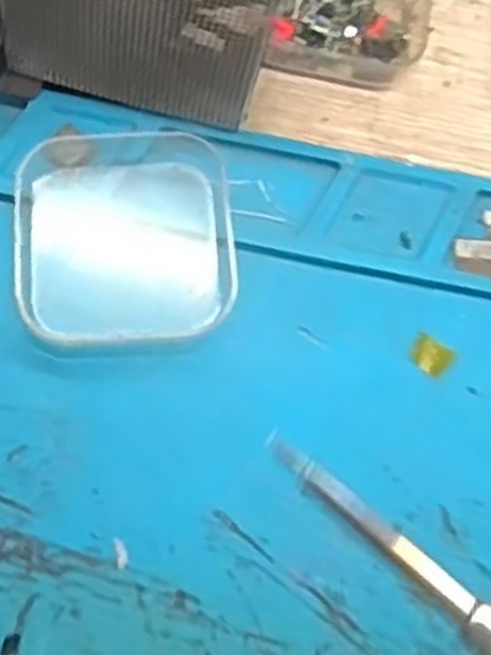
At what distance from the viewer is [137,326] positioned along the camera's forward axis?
0.273 m

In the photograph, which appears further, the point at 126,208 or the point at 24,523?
the point at 126,208

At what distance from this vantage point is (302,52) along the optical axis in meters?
0.317

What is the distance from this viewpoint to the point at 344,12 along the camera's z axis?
31.4cm

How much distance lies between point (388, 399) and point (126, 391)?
0.247 ft

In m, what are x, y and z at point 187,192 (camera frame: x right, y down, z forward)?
(-0.018, -0.042, 0.288)

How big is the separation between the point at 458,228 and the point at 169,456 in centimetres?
11.5

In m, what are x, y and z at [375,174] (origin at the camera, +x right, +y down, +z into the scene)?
(0.042, -0.049, 0.301)

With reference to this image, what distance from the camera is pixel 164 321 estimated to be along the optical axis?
0.904ft

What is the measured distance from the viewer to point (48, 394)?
0.263 meters

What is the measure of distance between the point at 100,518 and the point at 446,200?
144mm

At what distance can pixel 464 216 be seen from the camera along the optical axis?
0.299 metres

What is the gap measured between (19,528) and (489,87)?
0.703 ft

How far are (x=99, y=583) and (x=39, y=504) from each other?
0.026m

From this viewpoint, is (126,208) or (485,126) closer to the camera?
(126,208)

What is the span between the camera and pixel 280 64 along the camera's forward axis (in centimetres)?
31.8

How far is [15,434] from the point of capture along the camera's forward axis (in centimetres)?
25.9

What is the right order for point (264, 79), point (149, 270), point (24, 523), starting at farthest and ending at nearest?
point (264, 79)
point (149, 270)
point (24, 523)

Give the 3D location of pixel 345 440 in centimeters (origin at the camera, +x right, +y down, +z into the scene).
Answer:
(2.7, 3.1, 27.2)

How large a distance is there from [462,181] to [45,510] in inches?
6.40

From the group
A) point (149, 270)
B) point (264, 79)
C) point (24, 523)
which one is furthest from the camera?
point (264, 79)

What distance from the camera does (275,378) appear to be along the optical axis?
0.275 meters

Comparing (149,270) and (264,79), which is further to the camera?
(264,79)
